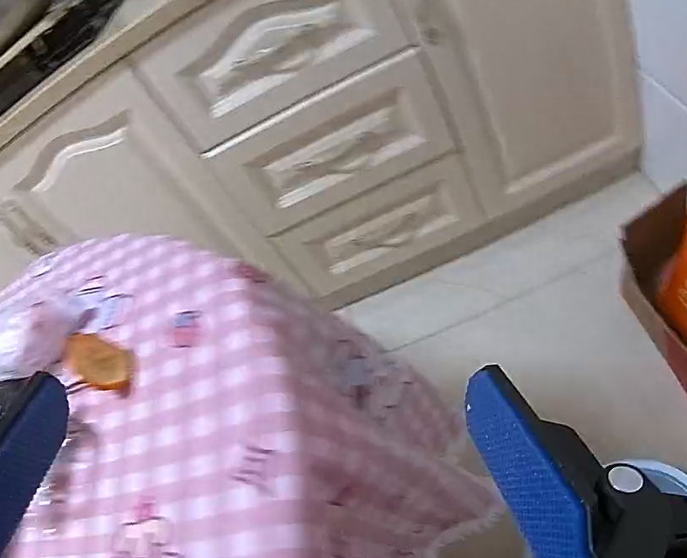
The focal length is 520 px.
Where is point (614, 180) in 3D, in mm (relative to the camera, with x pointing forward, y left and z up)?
(1055, -624, 207)

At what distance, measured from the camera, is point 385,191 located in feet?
3.175

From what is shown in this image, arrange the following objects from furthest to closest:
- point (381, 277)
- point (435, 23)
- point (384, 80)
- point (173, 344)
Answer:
point (381, 277)
point (384, 80)
point (435, 23)
point (173, 344)

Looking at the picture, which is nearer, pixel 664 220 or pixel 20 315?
pixel 20 315

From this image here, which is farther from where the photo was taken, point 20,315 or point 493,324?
point 493,324

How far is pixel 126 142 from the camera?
31.37 inches

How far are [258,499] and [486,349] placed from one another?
0.851 meters

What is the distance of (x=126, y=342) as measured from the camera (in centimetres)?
34.2

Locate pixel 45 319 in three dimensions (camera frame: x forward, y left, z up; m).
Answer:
(0.353, 0.227, -0.036)

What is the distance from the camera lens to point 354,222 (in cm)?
101.4

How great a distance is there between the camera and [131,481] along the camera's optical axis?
263 millimetres

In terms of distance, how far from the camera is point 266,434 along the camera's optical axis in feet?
0.818

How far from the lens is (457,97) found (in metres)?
0.843

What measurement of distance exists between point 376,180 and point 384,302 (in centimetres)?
34.0

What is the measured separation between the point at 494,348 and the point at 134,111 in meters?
0.797

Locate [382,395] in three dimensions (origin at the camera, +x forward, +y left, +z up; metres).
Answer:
(0.420, -0.033, -0.095)

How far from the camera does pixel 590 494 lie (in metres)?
0.075

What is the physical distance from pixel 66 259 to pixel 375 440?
0.353 metres

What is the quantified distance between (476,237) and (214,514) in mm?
964

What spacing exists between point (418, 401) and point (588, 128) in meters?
0.749

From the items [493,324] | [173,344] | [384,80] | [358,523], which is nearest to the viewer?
[358,523]

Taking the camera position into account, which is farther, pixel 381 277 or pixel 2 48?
pixel 381 277

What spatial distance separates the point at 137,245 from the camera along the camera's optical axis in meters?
0.413
